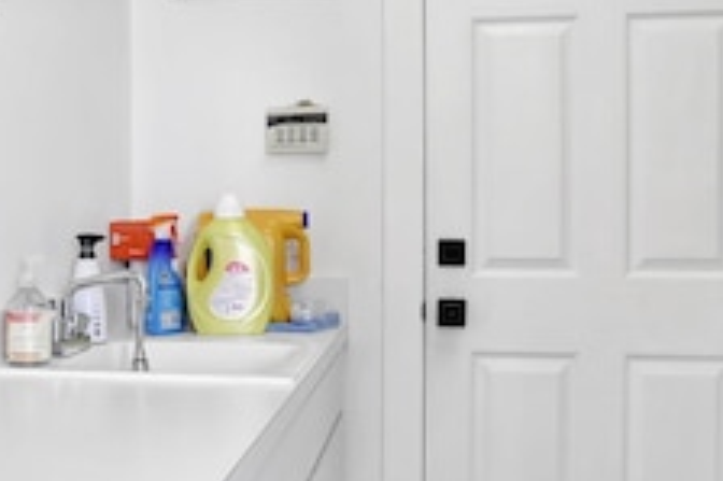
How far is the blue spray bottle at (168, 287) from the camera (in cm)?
217.0
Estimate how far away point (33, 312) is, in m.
1.67
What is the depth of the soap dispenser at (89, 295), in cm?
192.1
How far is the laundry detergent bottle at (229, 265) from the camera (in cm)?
210.4
